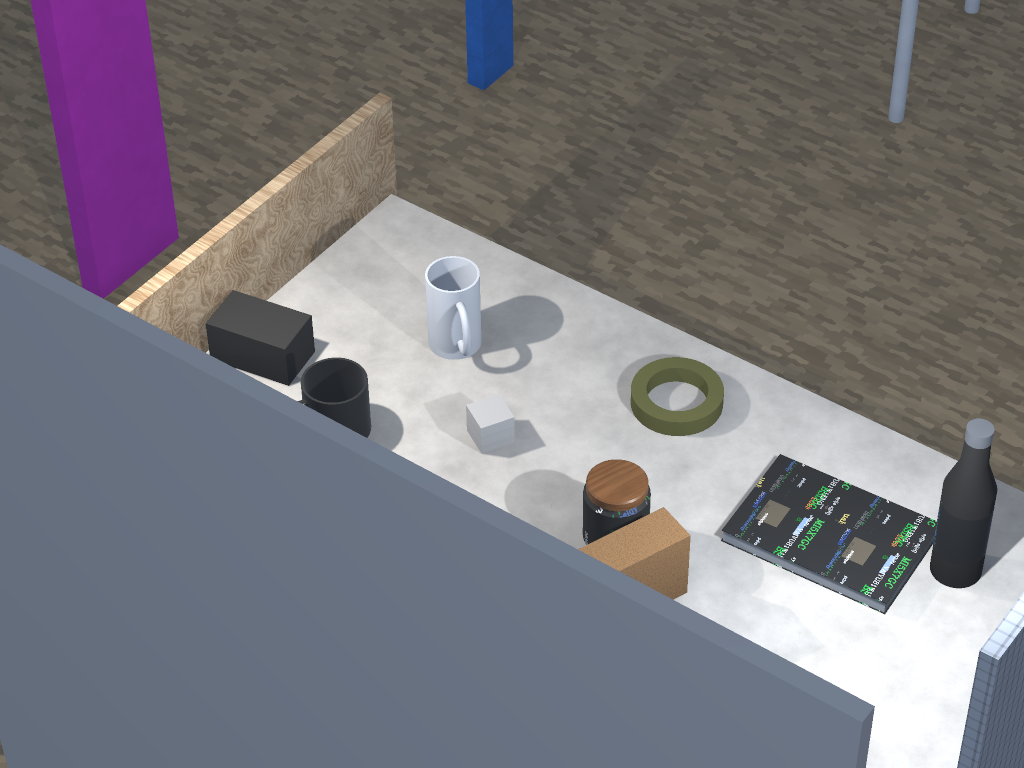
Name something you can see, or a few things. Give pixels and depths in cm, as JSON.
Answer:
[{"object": "jar", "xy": [613, 498], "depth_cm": 277.9}]

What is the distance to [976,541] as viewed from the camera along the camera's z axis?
275.1 centimetres

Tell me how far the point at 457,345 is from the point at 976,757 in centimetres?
94.9

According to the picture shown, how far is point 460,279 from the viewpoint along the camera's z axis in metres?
3.074

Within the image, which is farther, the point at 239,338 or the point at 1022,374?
the point at 1022,374

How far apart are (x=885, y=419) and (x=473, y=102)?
106.6cm

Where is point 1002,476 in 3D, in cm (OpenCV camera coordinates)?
(76.7, 14.5, 382.7)

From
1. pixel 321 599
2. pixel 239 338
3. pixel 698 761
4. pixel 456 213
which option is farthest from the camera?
pixel 456 213

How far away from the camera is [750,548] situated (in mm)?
2841

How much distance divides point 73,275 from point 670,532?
1.757 metres

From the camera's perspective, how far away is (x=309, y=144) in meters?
4.435

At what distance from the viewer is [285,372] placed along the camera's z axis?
9.967 ft

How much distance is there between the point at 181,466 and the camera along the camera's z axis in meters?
2.401

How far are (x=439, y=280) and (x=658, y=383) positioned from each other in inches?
11.93

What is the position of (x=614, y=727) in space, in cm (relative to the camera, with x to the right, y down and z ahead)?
(9.2, 30.9, 220.1)

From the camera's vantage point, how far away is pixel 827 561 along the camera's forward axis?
2.811m

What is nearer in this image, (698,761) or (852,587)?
(698,761)

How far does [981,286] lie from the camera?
414.2 cm
